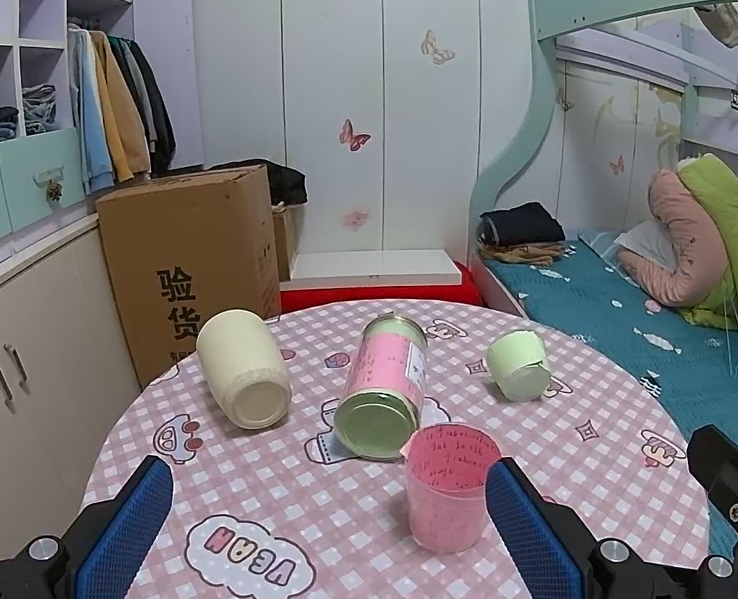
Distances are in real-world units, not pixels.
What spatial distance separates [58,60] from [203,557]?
1386 millimetres

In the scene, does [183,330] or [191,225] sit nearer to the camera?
[191,225]

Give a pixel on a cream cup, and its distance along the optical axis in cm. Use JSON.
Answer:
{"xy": [244, 369], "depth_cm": 34.0}

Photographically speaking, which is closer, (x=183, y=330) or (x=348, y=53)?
(x=183, y=330)

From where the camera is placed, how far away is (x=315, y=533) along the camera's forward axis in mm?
261

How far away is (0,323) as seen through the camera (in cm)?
62.9

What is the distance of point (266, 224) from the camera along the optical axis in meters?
1.23

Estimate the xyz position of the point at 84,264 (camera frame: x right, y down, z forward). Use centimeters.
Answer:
(-74.8, -11.2, 95.5)

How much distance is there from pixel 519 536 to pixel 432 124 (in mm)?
1736

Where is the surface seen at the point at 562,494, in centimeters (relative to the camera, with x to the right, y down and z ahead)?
(15.5, 14.7, 28.5)

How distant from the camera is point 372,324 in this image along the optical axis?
41.9 centimetres

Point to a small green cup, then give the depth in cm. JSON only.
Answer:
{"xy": [519, 363], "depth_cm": 37.5}

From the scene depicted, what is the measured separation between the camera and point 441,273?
62.00 inches

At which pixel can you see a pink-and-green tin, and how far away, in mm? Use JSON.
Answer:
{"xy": [385, 398], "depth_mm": 307}

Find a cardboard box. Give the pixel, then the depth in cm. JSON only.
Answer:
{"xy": [190, 271], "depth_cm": 107.6}

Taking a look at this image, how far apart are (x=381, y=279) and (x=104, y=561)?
59.03 inches

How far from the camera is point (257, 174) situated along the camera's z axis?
117.0 centimetres

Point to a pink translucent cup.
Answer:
(448, 488)

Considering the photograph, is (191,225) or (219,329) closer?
(219,329)

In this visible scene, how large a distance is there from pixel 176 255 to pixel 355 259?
31.82 inches

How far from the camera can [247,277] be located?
110.3 cm

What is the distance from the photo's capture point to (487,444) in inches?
10.15
